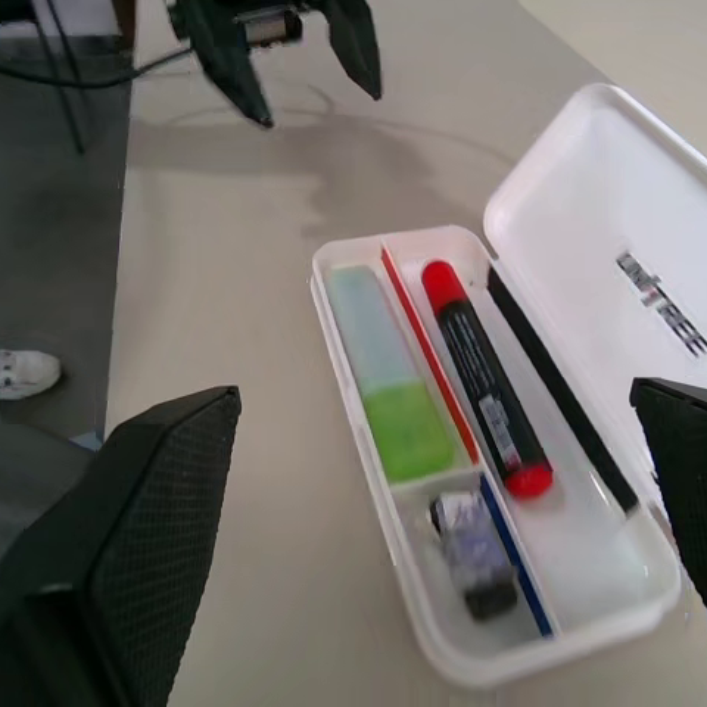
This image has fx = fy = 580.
direct distance the red marker seen at [525, 470]–the green highlighter seen at [413, 442]	4 cm
